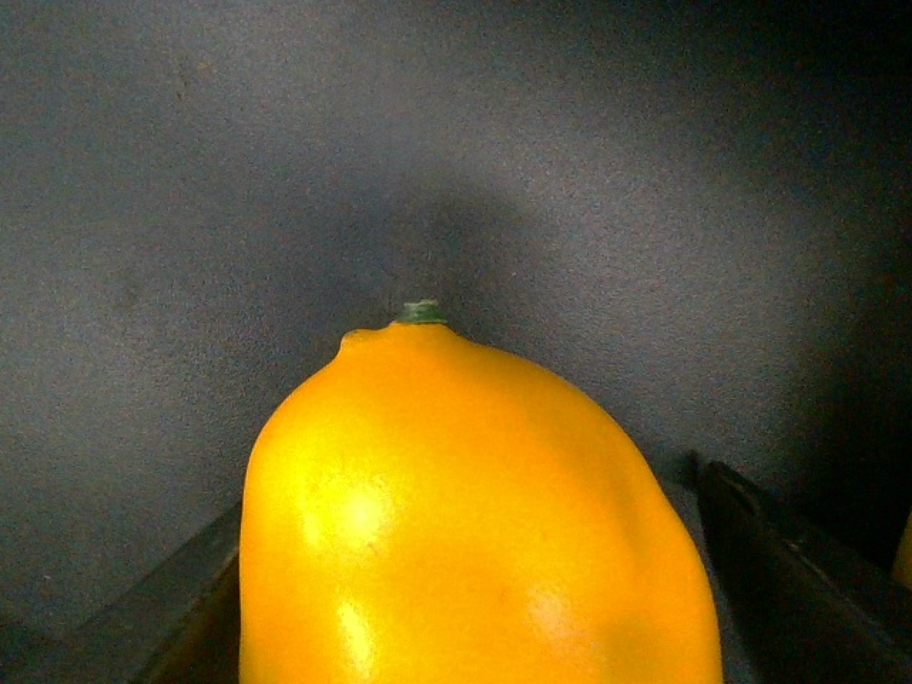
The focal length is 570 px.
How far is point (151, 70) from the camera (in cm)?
9.5
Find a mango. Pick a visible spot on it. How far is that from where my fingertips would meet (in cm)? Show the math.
Where the fingertips would meet: pixel (501, 476), depth ≈ 10.0 cm
Mango: pixel (476, 572), depth ≈ 5.9 cm
Forward = object depth − fingertip depth = 5.9 − 10.0 = -4.1 cm
Right of the fingertips ≈ -0.6 cm
Down from the fingertips ≈ 0.1 cm
Total distance = √(forward² + right² + down²) = √((-4.1)² + (-0.6)² + 0.1²) = 4.1 cm
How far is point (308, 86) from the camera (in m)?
0.10
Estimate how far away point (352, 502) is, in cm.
6.2
